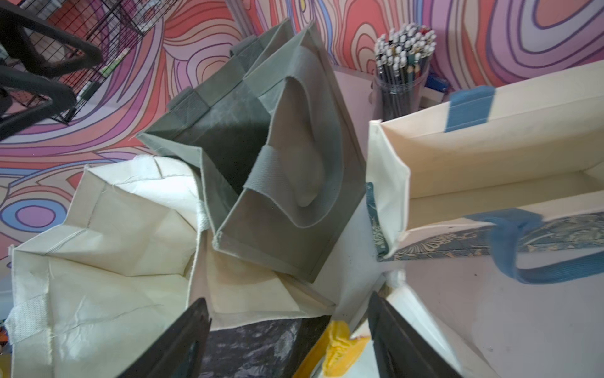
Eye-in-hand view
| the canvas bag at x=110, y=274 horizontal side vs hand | left |
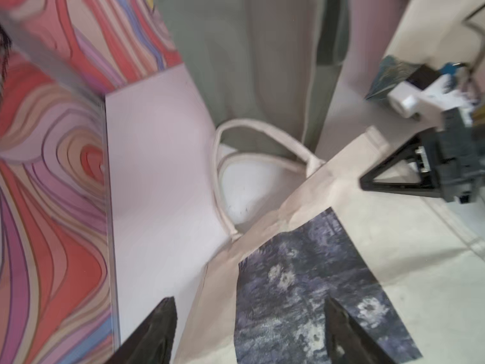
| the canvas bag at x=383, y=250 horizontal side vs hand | right |
